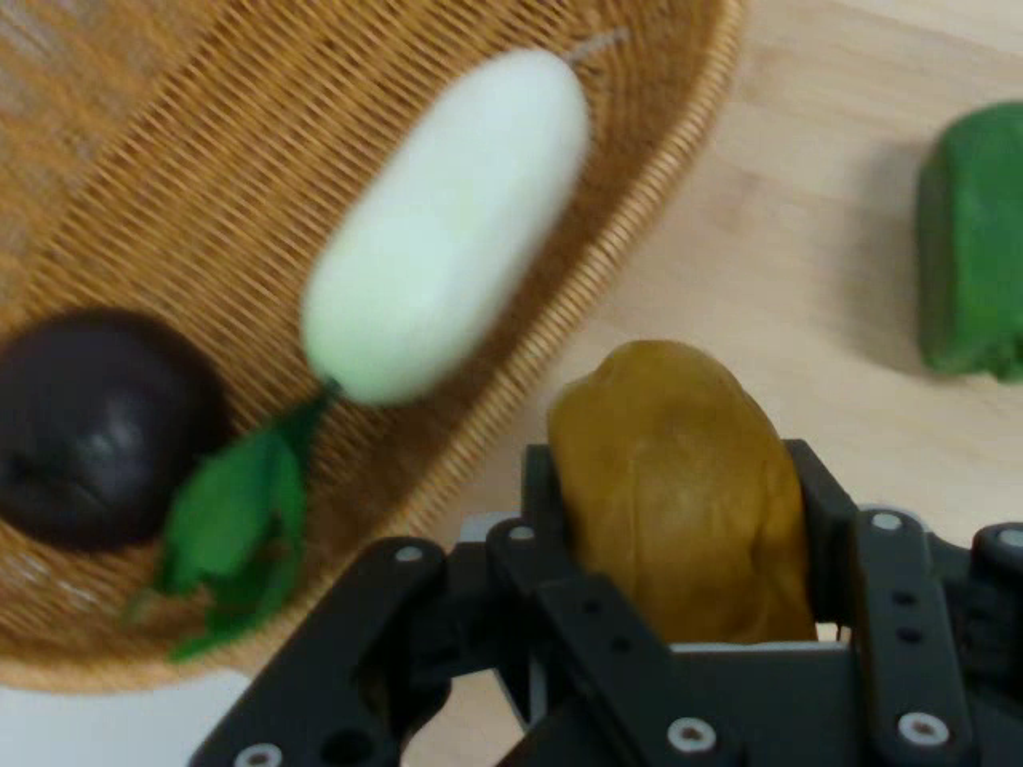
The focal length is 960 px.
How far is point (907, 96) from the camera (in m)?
0.34
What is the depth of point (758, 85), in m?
0.35
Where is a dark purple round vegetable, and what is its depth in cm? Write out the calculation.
Position in the image: (98, 425)
Opposite edges: (115, 310), (115, 550)
Apparent size = 550 - 310 = 240 px
True size ~ 7.5 cm
Depth = focal length * true size / apparent size = 960 * 7.5 / 240 = 30.0 cm
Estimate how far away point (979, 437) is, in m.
0.32
